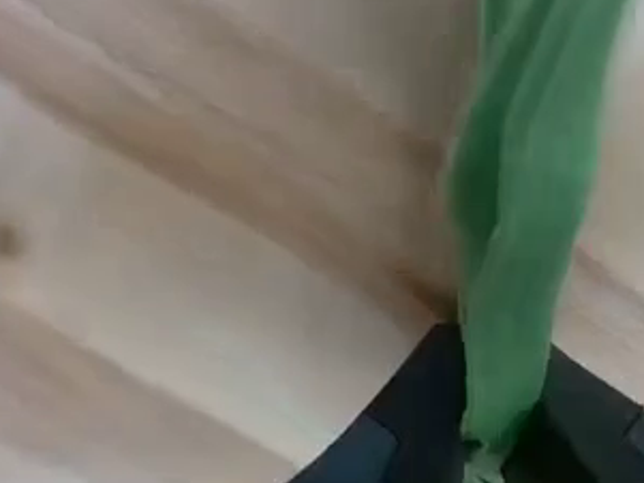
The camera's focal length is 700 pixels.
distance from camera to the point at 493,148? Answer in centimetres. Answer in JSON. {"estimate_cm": 9.3}
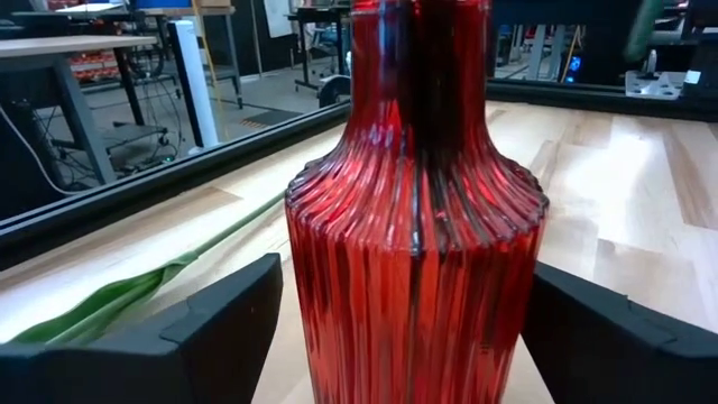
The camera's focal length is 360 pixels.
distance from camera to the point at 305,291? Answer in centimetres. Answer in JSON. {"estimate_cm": 7.7}
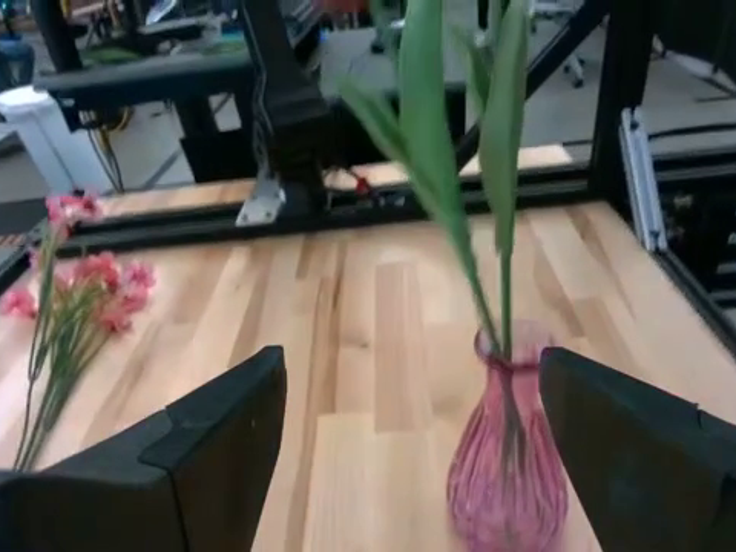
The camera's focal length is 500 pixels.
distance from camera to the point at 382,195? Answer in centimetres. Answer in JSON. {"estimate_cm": 61.2}
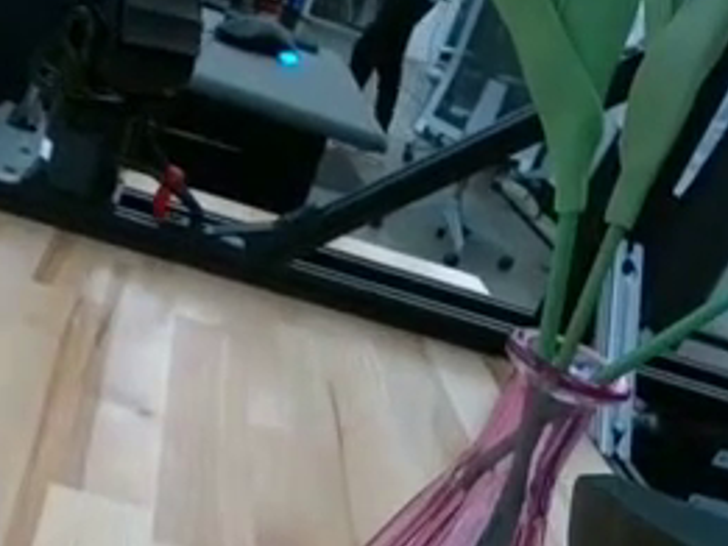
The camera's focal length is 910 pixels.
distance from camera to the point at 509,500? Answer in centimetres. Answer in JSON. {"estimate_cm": 25.4}
